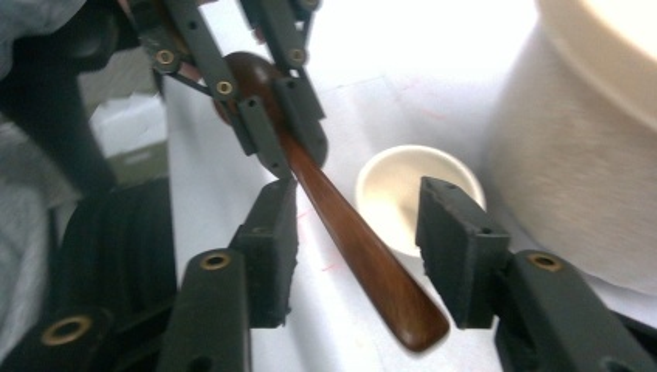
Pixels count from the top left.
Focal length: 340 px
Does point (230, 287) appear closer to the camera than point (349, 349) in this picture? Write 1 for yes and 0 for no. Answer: 1
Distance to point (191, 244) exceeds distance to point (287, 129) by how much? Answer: Depth difference is 3.2 inches.
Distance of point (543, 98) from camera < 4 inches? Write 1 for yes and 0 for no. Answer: 0
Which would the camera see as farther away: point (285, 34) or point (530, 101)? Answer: Point (530, 101) sits farther back.
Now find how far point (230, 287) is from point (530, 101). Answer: It comes to 7.0 inches.
